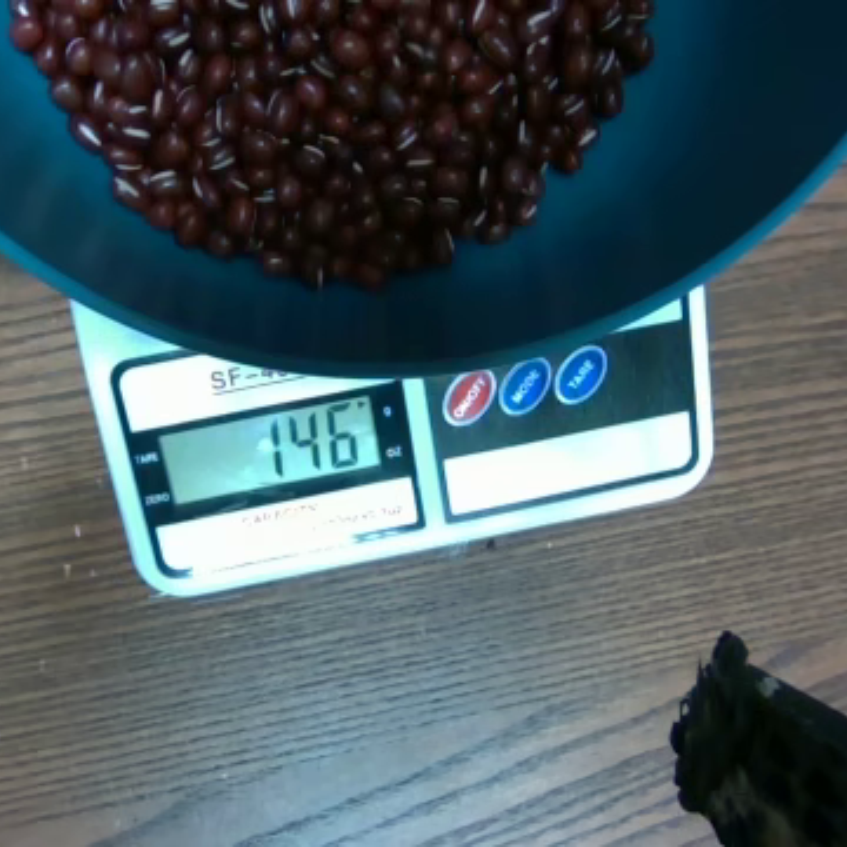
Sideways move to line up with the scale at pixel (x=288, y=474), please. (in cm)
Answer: left 1.3
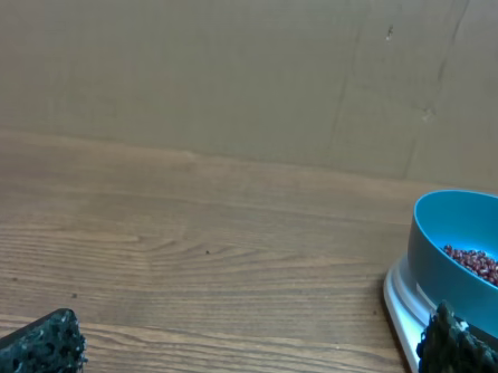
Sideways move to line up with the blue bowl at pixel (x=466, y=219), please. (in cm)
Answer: right 21.0
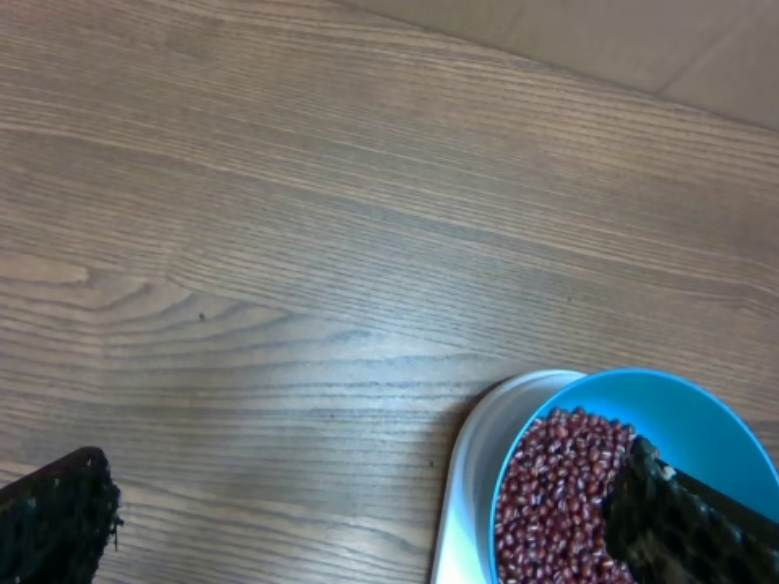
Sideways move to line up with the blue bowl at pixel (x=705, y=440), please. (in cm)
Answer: right 19.0
